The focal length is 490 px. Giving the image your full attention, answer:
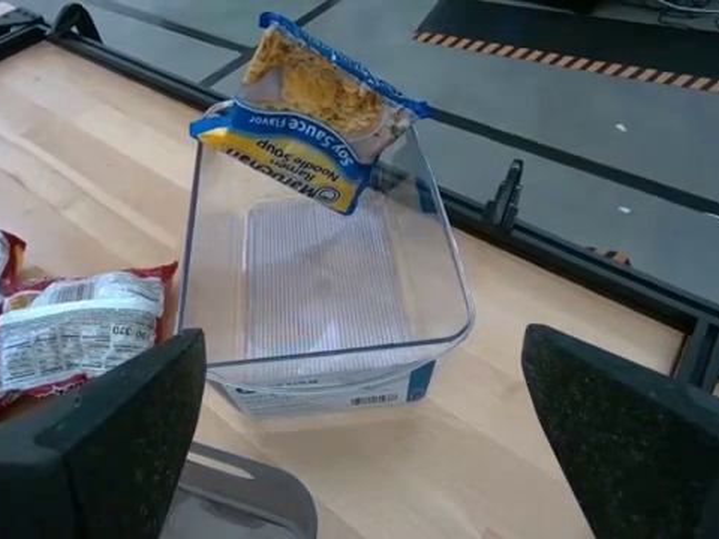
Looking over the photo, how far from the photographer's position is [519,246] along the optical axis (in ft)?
1.29

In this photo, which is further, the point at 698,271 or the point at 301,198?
the point at 698,271

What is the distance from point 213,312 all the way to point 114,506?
0.27m

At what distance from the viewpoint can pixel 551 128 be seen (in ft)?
6.24

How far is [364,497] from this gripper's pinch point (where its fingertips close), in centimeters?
21.5

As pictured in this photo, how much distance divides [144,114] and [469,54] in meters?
2.05

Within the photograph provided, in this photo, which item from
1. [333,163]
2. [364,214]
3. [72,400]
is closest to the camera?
[72,400]

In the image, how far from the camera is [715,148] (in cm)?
179.4

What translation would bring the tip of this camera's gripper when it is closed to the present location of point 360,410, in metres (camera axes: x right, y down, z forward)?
(-0.002, 0.075, 0.212)

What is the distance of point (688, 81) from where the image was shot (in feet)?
6.75

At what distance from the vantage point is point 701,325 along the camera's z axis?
0.34m

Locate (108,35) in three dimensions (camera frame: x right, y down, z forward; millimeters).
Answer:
(-1385, -1296, 2563)

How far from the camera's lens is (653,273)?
1.46 meters

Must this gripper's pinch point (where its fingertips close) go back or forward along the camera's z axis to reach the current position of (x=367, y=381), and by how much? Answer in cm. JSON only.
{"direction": "forward", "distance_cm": 15.7}

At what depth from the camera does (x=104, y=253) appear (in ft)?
1.35

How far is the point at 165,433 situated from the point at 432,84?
223.3cm

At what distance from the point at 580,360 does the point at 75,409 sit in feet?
0.27

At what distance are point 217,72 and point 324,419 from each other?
230.4 cm

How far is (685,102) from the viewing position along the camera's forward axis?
6.472 feet

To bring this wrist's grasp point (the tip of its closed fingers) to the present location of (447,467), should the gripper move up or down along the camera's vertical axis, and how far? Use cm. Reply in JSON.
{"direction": "down", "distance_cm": 10.3}

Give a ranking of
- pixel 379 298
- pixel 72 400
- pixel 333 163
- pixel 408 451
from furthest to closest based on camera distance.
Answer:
pixel 379 298 > pixel 333 163 > pixel 408 451 > pixel 72 400

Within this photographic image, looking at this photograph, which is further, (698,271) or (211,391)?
(698,271)

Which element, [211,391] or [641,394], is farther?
[211,391]

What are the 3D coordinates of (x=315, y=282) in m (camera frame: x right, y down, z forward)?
(-0.036, 0.010, 0.388)

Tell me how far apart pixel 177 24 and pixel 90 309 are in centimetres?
280.3

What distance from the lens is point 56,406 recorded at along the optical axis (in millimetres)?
66

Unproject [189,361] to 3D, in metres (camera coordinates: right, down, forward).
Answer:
(-0.033, 0.018, 0.091)
